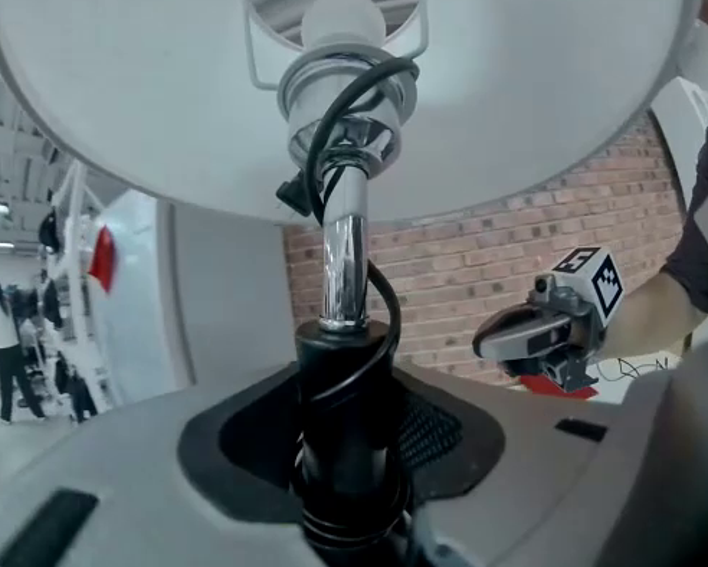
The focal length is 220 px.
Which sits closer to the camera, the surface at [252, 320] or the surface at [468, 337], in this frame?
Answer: The surface at [252, 320]
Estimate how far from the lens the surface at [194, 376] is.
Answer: 39.6 cm
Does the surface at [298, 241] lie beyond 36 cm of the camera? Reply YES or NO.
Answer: YES
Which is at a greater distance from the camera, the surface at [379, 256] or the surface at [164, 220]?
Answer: The surface at [379, 256]
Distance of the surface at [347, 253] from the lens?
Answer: 7.7 cm
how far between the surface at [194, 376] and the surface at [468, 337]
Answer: 87.8 cm
